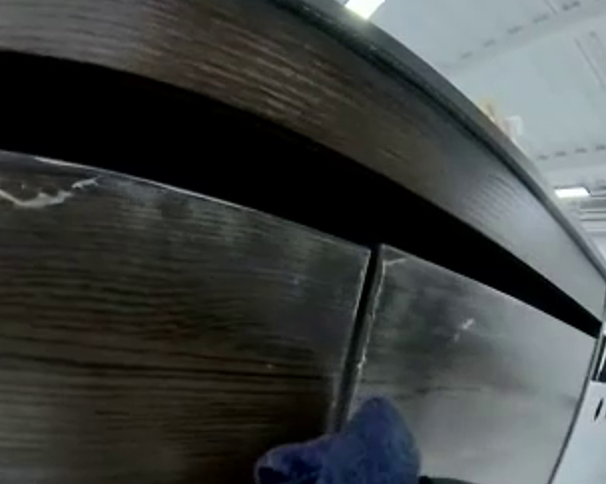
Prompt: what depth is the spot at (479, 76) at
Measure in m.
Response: Roughly 2.48m.

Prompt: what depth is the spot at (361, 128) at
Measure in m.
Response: Roughly 0.12m.

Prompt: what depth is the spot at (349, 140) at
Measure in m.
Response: Roughly 0.12m.

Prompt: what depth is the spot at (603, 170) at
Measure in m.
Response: Roughly 2.47m.

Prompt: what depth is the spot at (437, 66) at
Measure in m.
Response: Roughly 2.63m.

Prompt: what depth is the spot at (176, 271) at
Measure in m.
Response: Roughly 0.09m.

